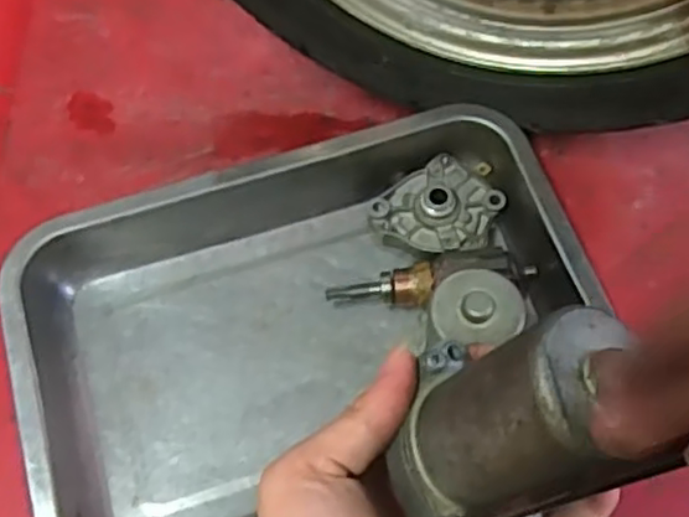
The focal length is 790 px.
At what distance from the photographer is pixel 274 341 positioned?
469 millimetres

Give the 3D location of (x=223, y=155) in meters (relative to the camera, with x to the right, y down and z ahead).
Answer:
(-0.079, -0.067, 0.525)

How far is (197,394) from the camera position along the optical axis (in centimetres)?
45.3

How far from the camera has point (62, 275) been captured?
0.469 metres

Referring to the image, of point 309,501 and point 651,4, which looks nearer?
point 309,501

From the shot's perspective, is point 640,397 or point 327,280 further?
point 327,280

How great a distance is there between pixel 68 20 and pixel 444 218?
12.12 inches

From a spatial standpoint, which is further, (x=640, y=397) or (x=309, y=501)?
(x=309, y=501)

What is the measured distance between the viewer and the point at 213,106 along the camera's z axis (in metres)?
0.541

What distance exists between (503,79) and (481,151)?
4.6 cm

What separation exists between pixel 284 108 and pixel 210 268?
0.127 m

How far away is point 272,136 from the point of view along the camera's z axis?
20.86 inches

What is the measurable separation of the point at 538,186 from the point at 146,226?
0.235m

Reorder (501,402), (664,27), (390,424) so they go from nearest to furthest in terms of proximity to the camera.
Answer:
(501,402)
(390,424)
(664,27)

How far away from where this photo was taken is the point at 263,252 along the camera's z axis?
1.609 ft

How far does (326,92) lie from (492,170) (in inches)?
5.12

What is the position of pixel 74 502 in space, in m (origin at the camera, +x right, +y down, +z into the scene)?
(-0.137, 0.124, 0.405)

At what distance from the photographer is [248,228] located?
0.501 metres

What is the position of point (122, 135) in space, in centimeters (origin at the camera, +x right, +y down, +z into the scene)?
(-14.6, -8.1, 53.2)

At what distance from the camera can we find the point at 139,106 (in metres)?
0.543

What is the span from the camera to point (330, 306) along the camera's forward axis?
478mm

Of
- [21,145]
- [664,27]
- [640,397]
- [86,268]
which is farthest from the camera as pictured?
[21,145]
